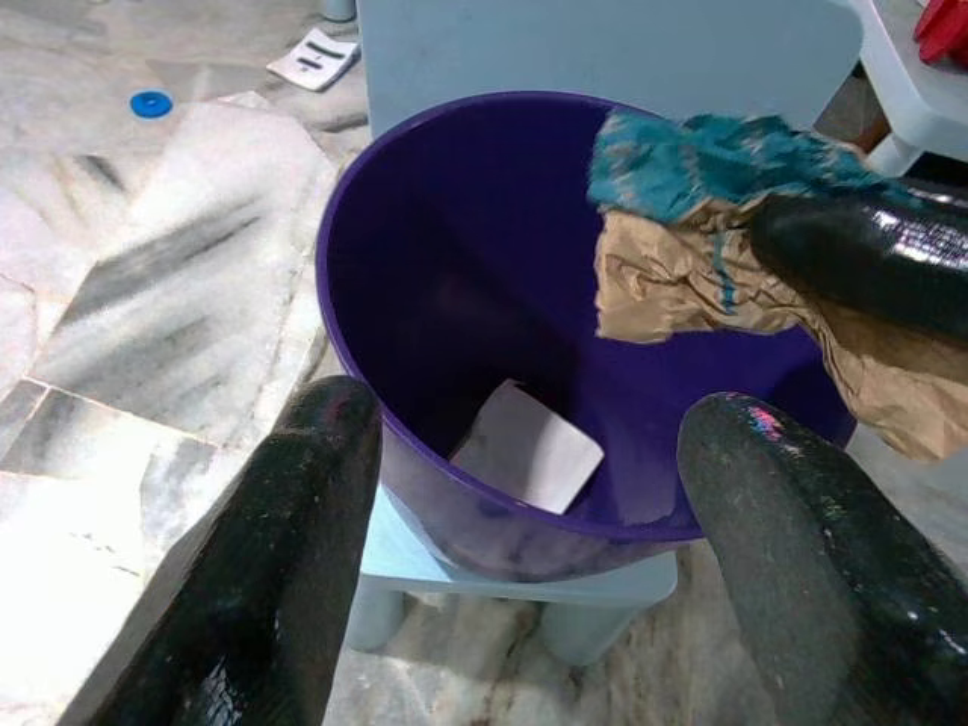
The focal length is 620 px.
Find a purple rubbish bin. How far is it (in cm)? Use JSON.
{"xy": [456, 256], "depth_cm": 44.5}
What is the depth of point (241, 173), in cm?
111.5
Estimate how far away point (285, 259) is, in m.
1.020
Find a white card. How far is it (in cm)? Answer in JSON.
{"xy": [522, 449], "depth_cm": 56.9}
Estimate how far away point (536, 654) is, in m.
0.751
